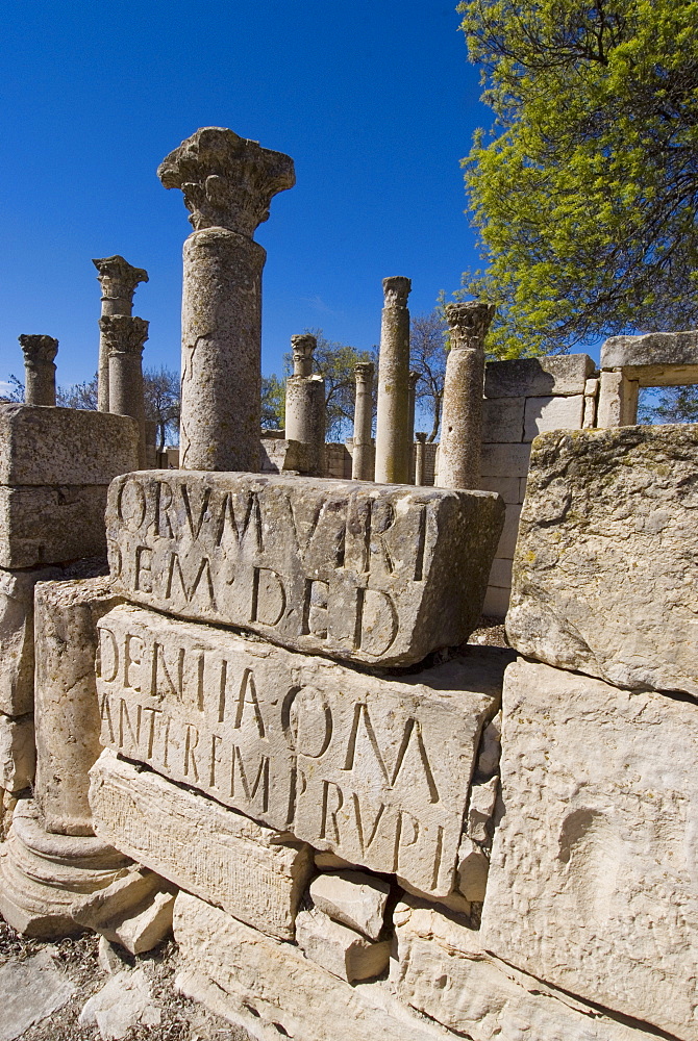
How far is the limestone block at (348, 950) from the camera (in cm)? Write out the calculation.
Endpoints: (295, 924), (388, 965)
True size ≈ 33.5 cm
Size in the image = sqrt((388 - 295)^2 + (965 - 924)^2) = 102 px
Focal length ≈ 580 px
Distance from the camera = focal length * true size / size in the image = 580 * 33.5 / 102 = 190.5 cm
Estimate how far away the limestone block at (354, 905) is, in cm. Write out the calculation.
Endpoints: (310, 883), (384, 922)
True size ≈ 27.6 cm
Size in the image = sqrt((384 - 310)^2 + (922 - 883)^2) = 84 px
Distance from the camera = focal length * true size / size in the image = 580 * 27.6 / 84 = 190.6 cm
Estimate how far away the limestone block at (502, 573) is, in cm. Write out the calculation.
Endpoints: (502, 558), (499, 587)
True size ≈ 33.5 cm
Size in the image = sqrt((502 - 499)^2 + (587 - 558)^2) = 29 px
Distance from the camera = focal length * true size / size in the image = 580 * 33.5 / 29 = 670.0 cm
